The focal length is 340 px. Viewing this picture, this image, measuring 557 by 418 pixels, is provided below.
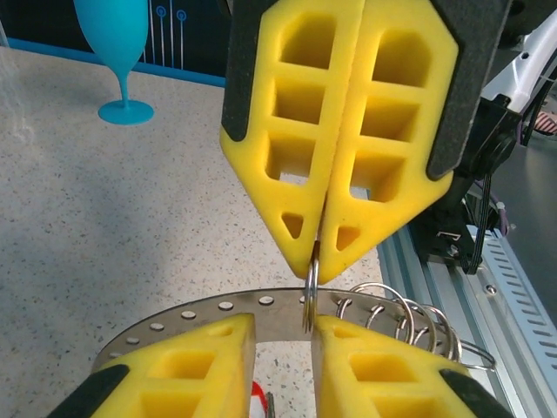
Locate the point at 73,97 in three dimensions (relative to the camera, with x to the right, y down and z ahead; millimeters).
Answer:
(-307, -167, 502)

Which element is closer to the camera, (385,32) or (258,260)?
(385,32)

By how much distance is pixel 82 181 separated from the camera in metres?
0.37

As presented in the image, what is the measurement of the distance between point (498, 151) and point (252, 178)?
326 millimetres

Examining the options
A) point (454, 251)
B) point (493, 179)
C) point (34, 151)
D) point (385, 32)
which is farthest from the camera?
point (493, 179)

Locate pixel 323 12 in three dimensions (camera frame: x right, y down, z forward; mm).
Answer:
(9, -38, 65)

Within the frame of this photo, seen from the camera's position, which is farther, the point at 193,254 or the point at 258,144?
the point at 193,254

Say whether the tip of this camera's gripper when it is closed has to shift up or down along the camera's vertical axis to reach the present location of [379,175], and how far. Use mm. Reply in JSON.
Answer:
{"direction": "up", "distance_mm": 42}

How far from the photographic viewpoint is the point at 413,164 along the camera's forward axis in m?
0.07

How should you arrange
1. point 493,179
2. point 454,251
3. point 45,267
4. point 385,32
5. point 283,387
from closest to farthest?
point 385,32
point 283,387
point 45,267
point 454,251
point 493,179

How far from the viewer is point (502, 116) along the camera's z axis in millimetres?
306

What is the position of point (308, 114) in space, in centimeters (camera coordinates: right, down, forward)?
(0.7, -2.1, 7.7)

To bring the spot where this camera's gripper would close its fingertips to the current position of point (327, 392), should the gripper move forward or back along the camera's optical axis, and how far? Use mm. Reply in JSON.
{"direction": "back", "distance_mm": 31}

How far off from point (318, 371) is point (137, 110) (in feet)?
1.67

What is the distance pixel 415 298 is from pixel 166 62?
610mm

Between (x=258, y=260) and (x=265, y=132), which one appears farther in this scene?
(x=258, y=260)

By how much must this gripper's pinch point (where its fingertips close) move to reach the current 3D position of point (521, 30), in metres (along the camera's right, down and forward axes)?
(0.070, -0.086, 0.005)

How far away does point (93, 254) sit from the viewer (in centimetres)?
29.9

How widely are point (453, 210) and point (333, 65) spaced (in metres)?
0.39

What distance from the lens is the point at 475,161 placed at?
1.078 feet

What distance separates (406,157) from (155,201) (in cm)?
33.3

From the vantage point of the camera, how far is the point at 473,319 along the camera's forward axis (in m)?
0.31

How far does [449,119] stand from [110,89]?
588mm

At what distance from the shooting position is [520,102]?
31.1cm

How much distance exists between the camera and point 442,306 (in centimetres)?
31.7

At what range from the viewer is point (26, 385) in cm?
21.7

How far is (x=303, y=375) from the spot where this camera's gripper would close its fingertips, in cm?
18.0
